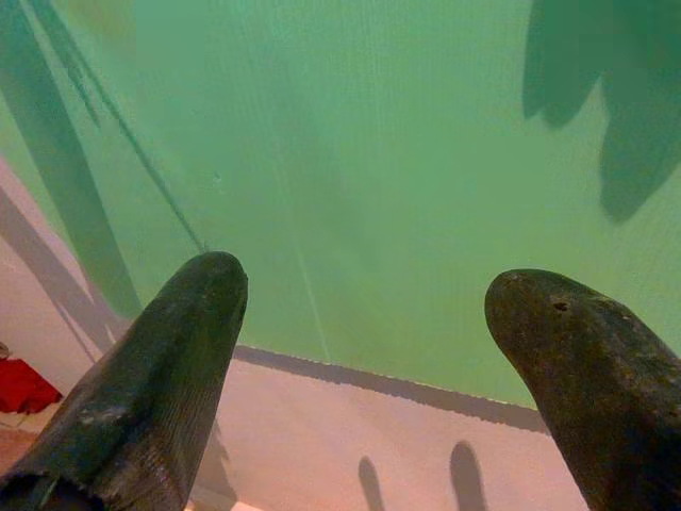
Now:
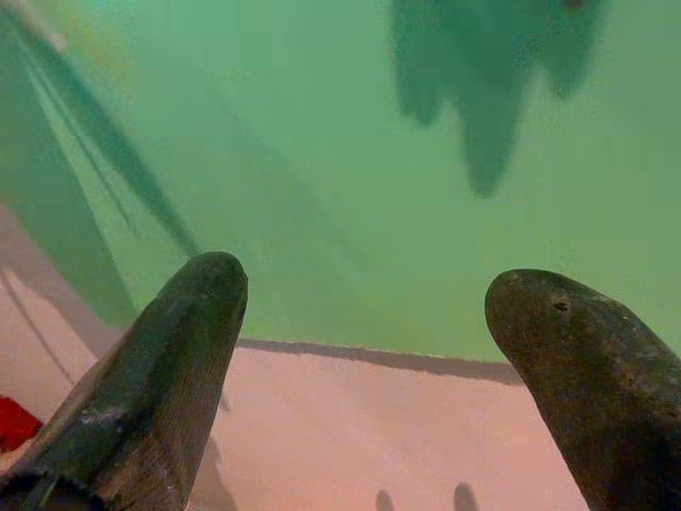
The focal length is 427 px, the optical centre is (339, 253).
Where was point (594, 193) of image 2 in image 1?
out of view
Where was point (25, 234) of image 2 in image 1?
[40, 215]
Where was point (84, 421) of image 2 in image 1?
on the gripper
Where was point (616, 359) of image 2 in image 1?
on the gripper
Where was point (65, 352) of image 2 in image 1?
[84, 335]
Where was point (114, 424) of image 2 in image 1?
on the gripper
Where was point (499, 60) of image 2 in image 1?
out of view
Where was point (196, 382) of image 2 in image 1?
on the gripper
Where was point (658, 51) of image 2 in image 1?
out of view
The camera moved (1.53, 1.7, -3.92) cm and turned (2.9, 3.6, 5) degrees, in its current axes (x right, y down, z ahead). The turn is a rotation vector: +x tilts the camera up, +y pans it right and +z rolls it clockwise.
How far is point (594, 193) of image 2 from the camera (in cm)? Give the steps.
Same point in image 1: out of view, so can't triangulate
Depth ≈ 15.7 cm
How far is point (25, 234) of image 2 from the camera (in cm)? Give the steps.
Same point in image 1: (40, 215)
Lens distortion: small
With the camera's turn undone = (40, 215) rotated by (-2.9, -3.6, -5) degrees = (-3, 264)
Shift in y = 264 − 234 = 30 px
Pixels from centre = 264 − 253 = 11 px
Depth = (focal length × move down − pixels from centre × move ahead) / shift = (427 × 1.7 − 11 × (-3.92)) / 30 = (725.9 − (-43.12)) / 30 = 769.02 / 30 = 25.6 cm
